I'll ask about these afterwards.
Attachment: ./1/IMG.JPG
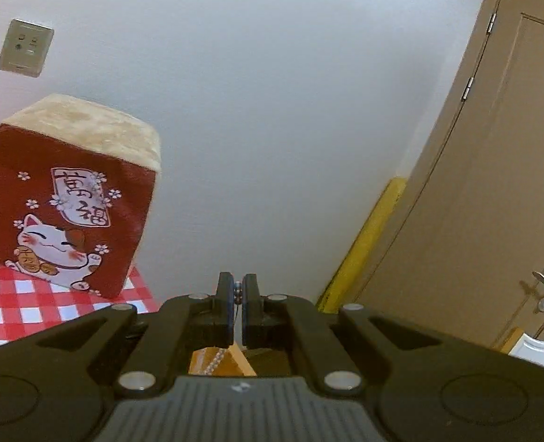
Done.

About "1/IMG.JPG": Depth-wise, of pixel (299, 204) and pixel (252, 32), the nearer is pixel (252, 32).
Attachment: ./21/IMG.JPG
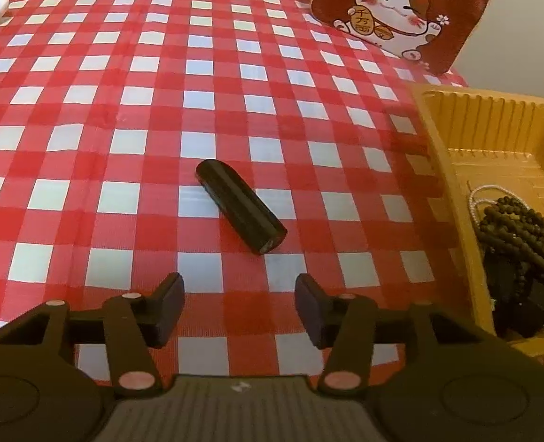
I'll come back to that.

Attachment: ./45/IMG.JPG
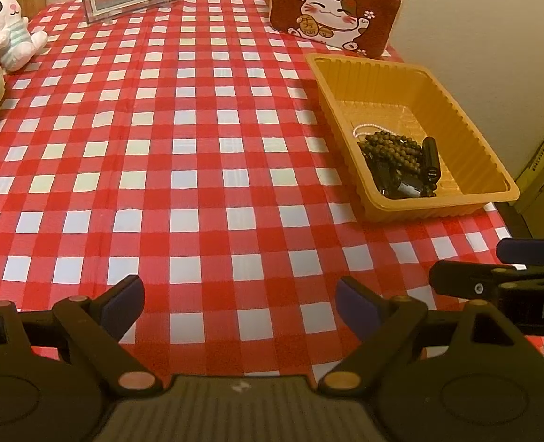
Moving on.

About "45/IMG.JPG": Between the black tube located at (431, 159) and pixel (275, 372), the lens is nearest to pixel (275, 372).
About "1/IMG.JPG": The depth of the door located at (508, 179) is 111 cm.
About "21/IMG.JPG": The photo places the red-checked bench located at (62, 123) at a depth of 24 cm.
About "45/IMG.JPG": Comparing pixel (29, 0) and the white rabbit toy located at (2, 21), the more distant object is pixel (29, 0).
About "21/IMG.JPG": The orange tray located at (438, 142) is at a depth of 26 cm.
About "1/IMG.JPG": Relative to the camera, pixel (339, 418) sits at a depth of 5 cm.
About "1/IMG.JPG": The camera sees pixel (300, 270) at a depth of 136 cm.
